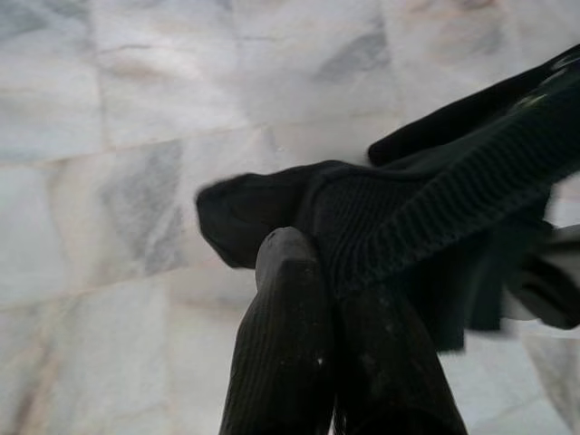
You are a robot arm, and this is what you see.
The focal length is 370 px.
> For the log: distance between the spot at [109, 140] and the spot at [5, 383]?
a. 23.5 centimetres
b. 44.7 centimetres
b
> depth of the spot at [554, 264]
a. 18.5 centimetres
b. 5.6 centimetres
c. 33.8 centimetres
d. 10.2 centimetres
c
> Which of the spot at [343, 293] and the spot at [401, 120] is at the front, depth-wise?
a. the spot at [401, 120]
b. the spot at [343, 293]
b
